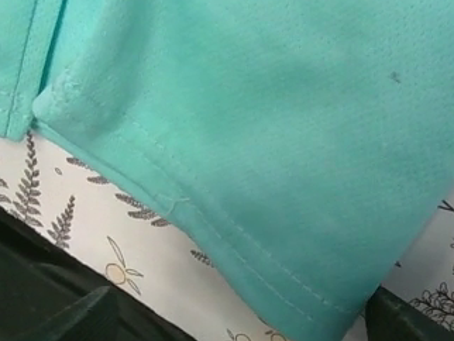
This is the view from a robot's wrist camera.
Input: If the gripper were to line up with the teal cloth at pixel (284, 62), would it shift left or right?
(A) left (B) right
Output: (B)
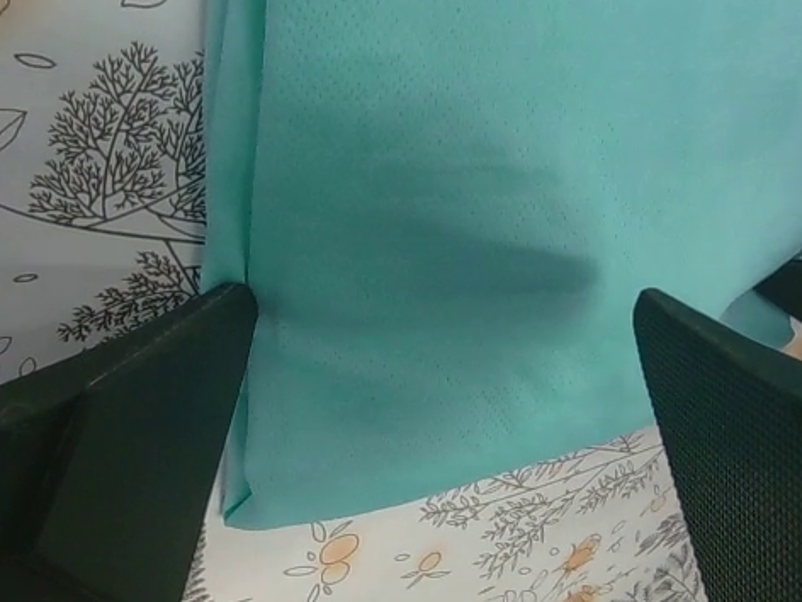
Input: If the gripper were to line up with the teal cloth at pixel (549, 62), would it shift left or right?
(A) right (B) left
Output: (A)
